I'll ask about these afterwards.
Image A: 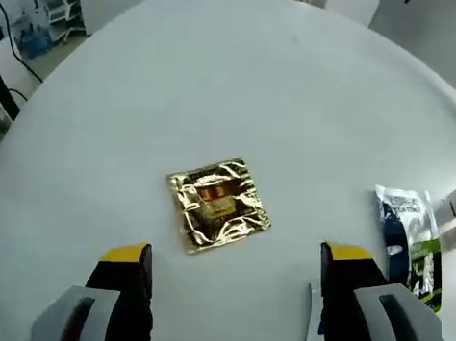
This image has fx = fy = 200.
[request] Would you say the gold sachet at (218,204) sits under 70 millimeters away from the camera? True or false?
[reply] false
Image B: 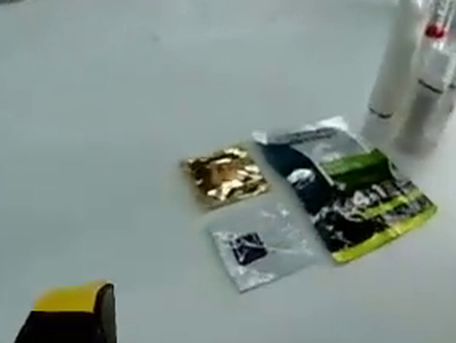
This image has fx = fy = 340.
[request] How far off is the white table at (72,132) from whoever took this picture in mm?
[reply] Looks like 338 millimeters.
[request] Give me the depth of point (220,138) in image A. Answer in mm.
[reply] It's about 179 millimeters away.
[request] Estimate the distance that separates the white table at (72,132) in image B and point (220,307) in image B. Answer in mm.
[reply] Looks like 242 millimeters.
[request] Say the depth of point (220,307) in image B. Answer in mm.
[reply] Roughly 208 millimeters.
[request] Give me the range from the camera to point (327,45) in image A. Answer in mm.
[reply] It's 338 millimeters away.
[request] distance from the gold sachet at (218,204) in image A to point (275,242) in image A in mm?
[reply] About 50 millimeters apart.
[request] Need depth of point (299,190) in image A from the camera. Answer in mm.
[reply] About 160 millimeters from the camera.
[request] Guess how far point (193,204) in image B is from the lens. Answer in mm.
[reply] It's about 273 millimeters away.
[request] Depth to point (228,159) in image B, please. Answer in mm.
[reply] Somewhere near 313 millimeters.
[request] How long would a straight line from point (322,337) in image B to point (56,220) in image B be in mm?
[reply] Around 217 millimeters.
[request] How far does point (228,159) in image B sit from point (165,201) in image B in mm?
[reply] It's about 73 millimeters.
